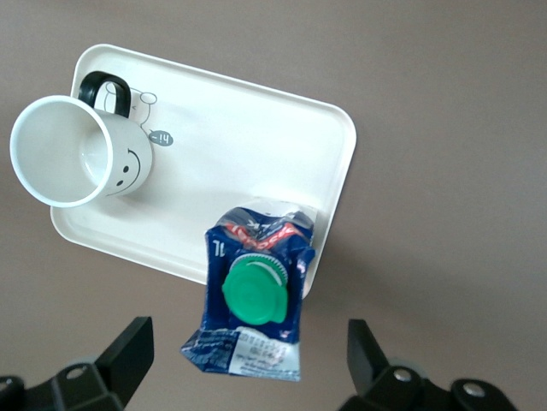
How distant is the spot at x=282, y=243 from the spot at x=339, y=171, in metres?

approx 0.191 metres

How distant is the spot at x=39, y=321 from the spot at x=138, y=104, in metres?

approx 0.292 metres

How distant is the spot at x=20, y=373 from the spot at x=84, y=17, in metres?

approx 0.433 metres

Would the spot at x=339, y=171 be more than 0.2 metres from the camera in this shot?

yes

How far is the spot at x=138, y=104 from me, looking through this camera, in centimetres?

35.7 centimetres from the camera.

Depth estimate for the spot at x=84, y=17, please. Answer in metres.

Depth: 0.354 metres.

